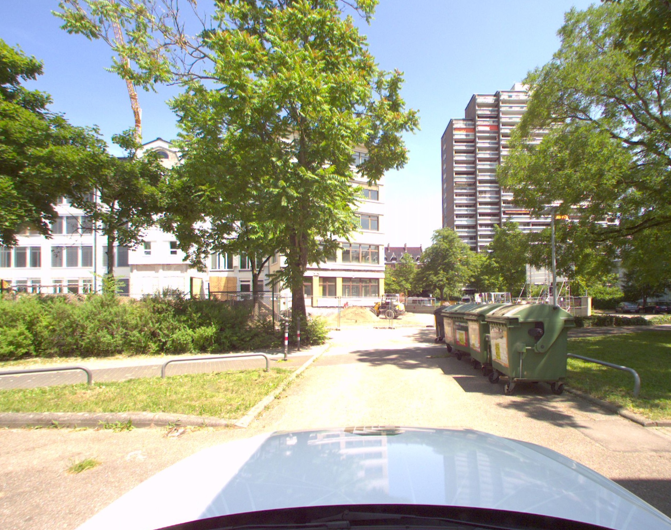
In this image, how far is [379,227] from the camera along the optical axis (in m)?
44.0

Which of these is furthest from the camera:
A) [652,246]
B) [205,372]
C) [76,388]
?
[652,246]

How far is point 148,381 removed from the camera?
21.6 ft

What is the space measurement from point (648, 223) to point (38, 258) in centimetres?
6219

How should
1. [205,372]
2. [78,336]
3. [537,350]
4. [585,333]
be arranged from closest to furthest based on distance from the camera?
[537,350] < [205,372] < [78,336] < [585,333]

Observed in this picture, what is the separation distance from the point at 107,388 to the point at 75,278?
50.3 metres

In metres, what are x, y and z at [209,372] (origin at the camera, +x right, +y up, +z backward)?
(-2.69, -2.30, -7.57)

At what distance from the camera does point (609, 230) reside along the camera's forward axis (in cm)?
1470

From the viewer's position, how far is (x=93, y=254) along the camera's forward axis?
47.1m

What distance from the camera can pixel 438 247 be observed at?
50083 mm

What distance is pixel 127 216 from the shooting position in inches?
498

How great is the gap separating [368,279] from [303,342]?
32.2 meters

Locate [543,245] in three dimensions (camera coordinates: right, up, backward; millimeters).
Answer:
(10386, 997, -16332)

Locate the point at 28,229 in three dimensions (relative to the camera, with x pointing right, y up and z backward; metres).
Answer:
(-9.22, 1.01, -11.50)

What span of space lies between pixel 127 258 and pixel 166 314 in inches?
1466

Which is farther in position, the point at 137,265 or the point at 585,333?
the point at 137,265

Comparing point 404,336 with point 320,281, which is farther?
point 320,281

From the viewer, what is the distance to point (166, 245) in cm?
4243

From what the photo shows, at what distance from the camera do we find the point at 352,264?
42.0 m

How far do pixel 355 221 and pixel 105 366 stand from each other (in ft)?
23.7

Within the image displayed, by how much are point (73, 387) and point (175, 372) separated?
6.04 feet

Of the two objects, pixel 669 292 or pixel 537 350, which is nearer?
pixel 537 350

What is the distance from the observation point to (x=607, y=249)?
16074 millimetres
